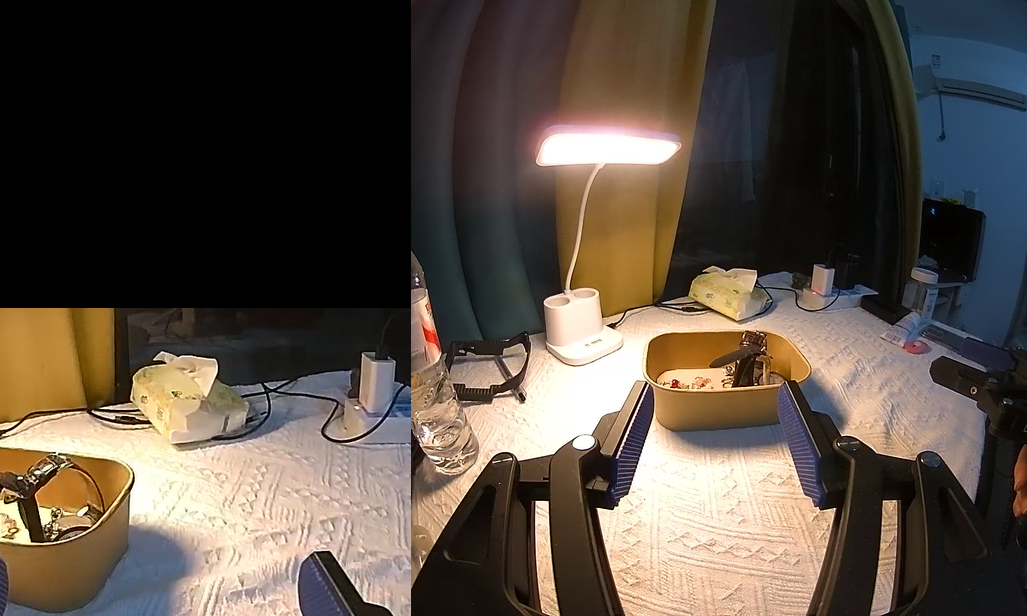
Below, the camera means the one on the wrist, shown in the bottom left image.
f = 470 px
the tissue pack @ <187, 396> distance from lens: 47 cm
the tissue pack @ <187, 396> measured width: 8 cm
